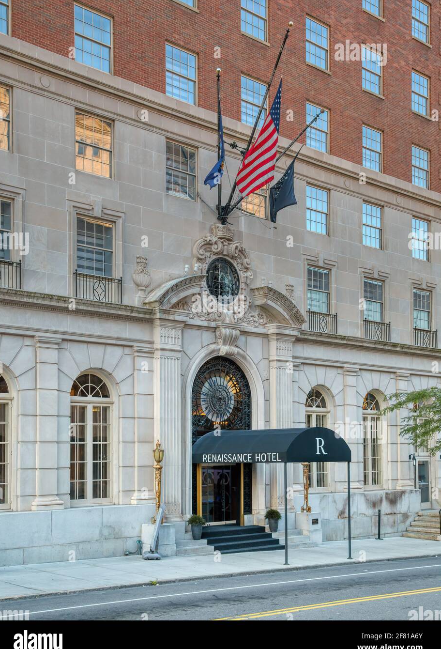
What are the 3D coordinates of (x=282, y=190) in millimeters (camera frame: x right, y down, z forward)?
(2083, -4499, 27694)

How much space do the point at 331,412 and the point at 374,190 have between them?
31.7 feet

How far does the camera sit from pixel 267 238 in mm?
29282

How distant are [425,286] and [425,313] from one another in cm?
119

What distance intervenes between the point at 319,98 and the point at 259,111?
6.96 meters

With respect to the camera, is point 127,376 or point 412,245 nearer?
point 127,376

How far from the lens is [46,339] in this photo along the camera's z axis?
2231 centimetres

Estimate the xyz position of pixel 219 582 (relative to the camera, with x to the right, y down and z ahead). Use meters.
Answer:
(-0.02, 6.07, 19.35)

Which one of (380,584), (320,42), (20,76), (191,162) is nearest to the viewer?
(380,584)

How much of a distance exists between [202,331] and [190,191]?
4.66 metres

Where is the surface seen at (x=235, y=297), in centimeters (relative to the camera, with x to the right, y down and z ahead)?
(51, -92, 2774)

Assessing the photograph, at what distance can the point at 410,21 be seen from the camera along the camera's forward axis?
37512mm

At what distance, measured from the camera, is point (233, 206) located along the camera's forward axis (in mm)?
27406

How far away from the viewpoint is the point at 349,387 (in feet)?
105

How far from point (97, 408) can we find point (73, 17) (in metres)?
11.5

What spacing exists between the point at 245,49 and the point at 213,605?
20743mm

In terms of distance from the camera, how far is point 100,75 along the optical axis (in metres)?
24.4

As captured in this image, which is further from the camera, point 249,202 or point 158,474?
point 249,202

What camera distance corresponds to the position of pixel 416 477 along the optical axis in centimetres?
3469

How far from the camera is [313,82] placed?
3214 centimetres

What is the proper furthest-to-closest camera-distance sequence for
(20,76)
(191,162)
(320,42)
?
(320,42) → (191,162) → (20,76)

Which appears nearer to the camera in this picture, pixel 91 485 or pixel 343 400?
pixel 91 485
